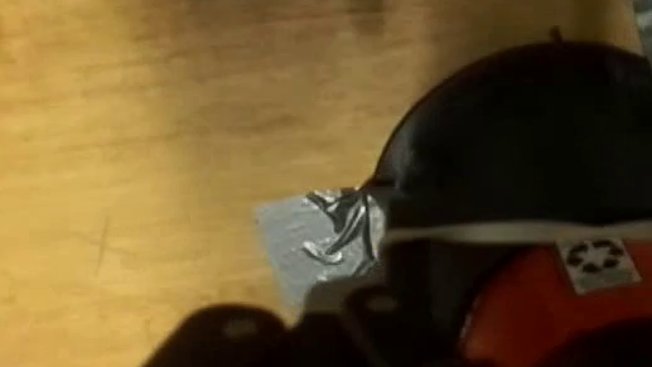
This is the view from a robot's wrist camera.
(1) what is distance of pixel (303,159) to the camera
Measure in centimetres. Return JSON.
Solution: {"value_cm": 26.2}
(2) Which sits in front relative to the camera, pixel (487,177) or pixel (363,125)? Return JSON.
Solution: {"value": "pixel (487,177)"}
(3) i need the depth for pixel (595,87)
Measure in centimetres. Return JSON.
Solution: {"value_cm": 23.3}
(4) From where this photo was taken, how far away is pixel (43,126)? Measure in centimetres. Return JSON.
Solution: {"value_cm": 25.7}
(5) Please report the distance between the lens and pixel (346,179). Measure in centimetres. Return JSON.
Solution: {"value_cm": 26.6}
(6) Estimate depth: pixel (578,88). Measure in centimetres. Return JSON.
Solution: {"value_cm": 23.2}
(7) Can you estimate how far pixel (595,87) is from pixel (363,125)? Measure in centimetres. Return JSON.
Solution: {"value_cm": 6.4}
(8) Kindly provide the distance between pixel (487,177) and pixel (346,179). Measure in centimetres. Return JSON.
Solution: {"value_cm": 6.2}
